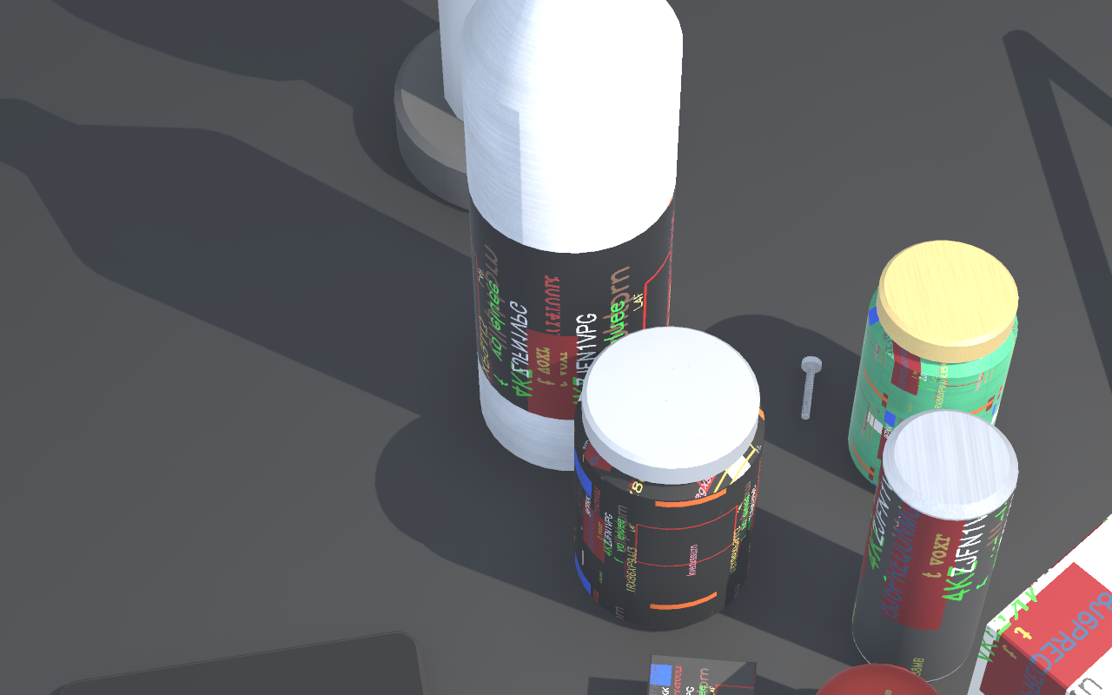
the bolt at pixel 810,370 range from camera: 105.0 cm.
camera-to-can at pixel 933,541 distance: 86.3 cm.
which farther the jar at pixel 666,476 or the point at 1017,651: The jar at pixel 666,476.
